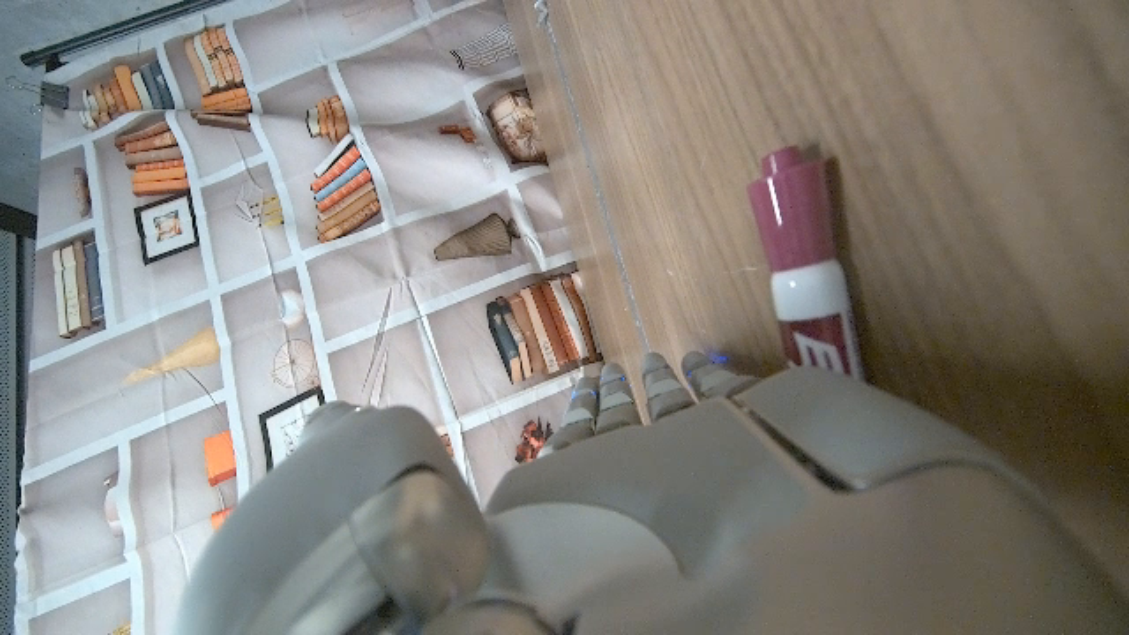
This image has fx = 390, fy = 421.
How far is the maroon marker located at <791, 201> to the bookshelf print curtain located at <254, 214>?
31.8 inches
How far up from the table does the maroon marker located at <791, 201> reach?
Its top is 0.6 inches up.
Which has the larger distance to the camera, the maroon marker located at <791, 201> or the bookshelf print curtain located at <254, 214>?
Probably the bookshelf print curtain.
